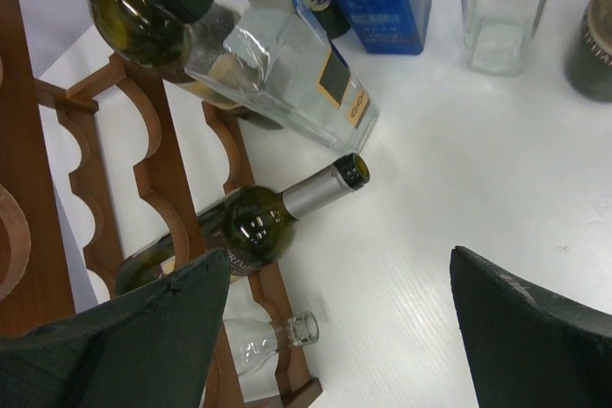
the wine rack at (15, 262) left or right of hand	Left.
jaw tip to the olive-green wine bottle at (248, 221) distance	19cm.
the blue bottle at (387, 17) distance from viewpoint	31cm.
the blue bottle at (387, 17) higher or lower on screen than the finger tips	Higher.
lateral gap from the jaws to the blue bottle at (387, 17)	4cm right.
